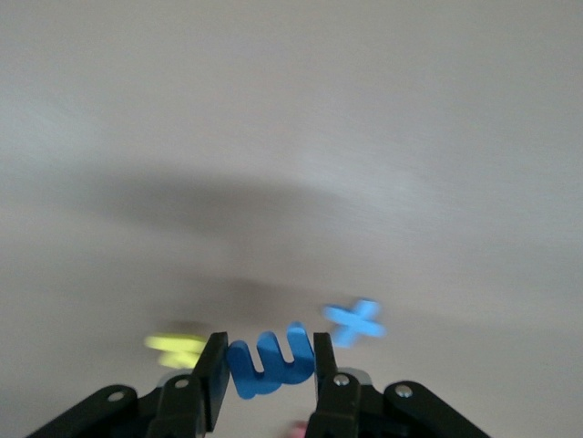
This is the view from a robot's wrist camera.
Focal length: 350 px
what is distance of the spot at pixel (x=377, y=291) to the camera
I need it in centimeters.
23.4
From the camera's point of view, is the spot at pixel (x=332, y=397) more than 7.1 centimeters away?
yes
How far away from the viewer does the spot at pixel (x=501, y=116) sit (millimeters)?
225
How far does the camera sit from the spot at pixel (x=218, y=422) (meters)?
0.240
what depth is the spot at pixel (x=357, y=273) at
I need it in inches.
9.2
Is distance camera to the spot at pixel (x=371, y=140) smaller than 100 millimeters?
no
